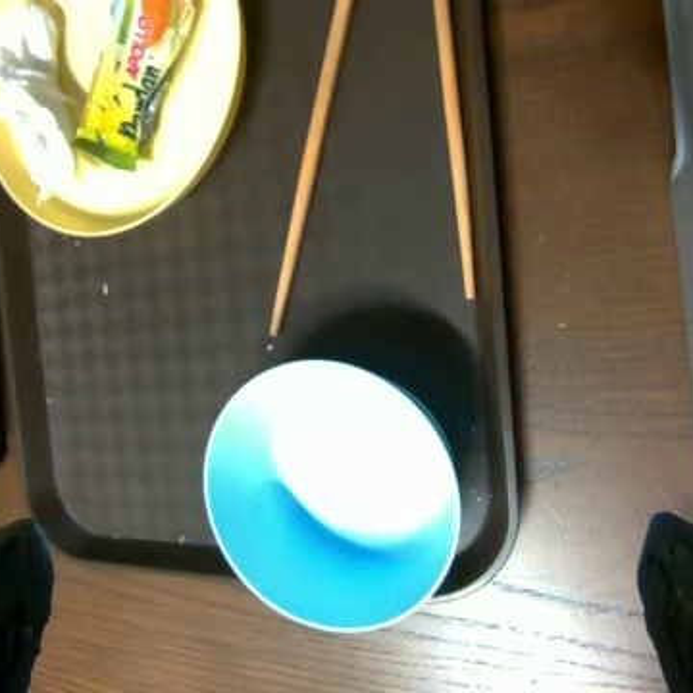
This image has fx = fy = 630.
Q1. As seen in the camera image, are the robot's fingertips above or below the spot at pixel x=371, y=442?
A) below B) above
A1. A)

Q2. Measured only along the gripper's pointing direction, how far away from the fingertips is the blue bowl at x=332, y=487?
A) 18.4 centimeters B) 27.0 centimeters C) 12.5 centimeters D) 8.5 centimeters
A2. A)

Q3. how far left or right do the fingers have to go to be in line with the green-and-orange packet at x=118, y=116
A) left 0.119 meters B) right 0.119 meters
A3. A)

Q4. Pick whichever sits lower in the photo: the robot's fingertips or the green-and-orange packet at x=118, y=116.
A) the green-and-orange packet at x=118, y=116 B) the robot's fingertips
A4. B)

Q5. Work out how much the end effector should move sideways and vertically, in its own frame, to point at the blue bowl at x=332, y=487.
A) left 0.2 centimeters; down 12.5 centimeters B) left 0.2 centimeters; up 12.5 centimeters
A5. A)

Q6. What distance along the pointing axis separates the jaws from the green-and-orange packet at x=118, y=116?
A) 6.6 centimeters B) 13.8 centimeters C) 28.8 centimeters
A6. C)

